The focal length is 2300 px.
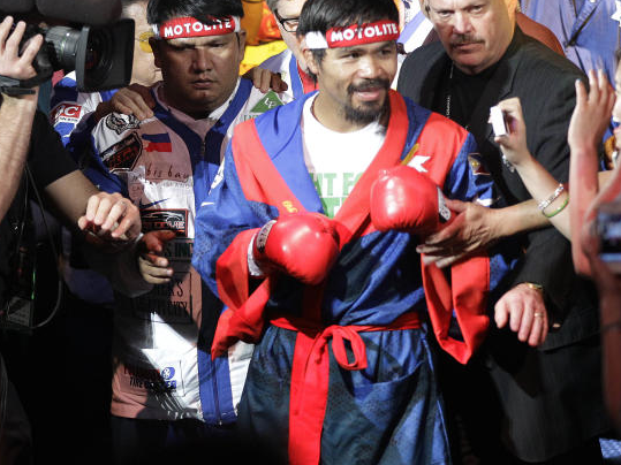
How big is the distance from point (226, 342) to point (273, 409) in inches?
11.0

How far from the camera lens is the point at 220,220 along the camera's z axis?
5.74 m

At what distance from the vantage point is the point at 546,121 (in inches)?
245

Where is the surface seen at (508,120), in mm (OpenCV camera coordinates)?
(491, -278, 5678)

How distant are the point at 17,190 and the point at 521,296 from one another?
1276mm

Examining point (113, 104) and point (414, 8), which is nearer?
point (113, 104)

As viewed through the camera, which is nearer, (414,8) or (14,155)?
(14,155)

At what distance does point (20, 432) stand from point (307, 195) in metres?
0.90

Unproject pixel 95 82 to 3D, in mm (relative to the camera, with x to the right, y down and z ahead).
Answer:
(-526, -367, 5613)

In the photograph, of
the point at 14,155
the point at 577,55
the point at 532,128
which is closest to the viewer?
the point at 14,155

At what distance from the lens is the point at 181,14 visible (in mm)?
6777

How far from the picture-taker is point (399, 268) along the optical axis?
5689mm

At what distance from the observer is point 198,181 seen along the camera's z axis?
661 cm

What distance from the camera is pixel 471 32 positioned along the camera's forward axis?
652cm

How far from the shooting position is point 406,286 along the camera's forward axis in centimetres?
572

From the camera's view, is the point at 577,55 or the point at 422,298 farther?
the point at 577,55

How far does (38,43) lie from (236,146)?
683 mm

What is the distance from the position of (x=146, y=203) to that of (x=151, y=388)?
0.53m

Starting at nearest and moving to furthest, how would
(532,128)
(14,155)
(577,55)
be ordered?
(14,155)
(532,128)
(577,55)

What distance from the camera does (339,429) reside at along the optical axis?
553cm

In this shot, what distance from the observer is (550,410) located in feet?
19.8

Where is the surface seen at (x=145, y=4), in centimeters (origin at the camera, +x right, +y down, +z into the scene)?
(-55, -77, 772)

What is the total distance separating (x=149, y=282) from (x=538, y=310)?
4.15 ft
